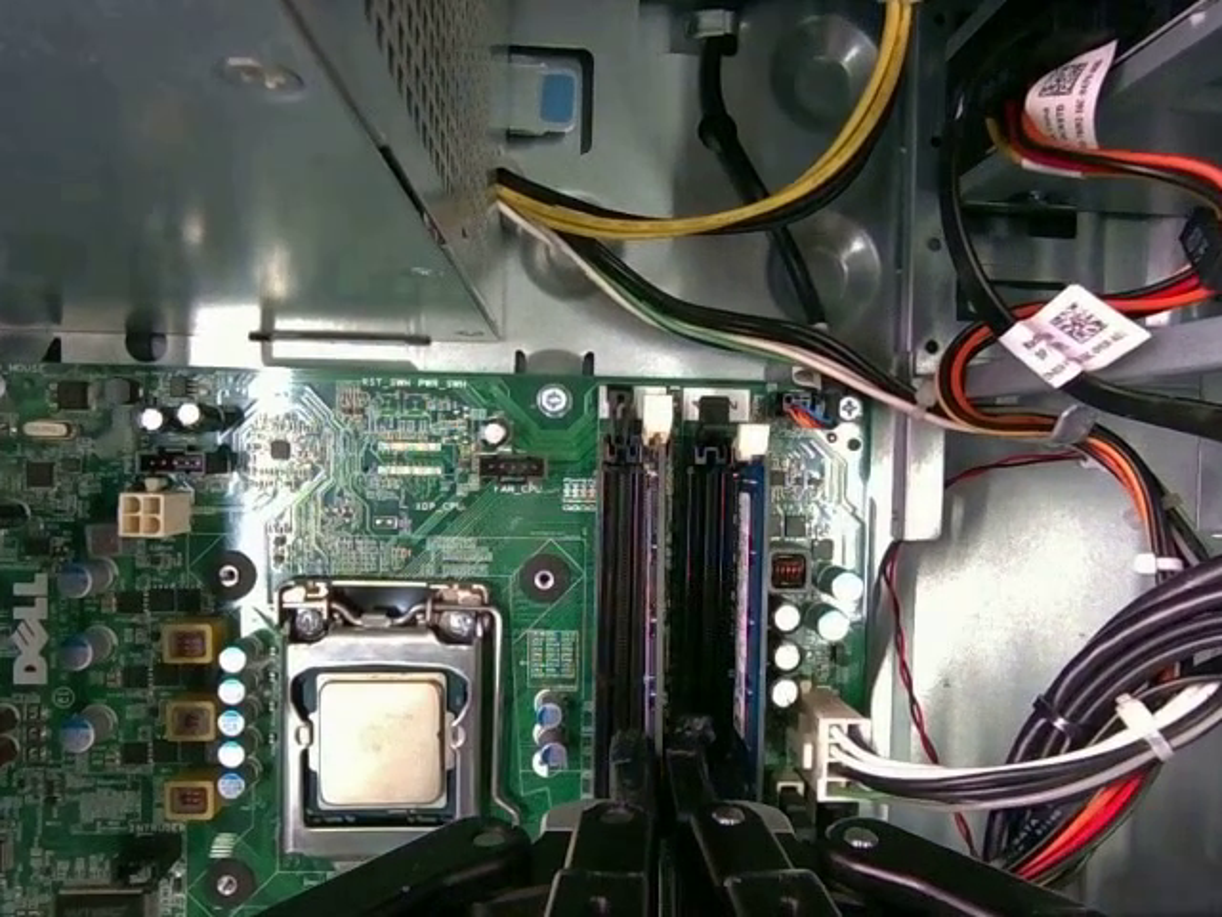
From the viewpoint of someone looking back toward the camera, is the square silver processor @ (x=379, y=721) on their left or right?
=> right
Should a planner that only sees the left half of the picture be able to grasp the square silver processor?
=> yes
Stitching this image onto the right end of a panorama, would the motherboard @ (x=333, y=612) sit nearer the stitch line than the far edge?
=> yes
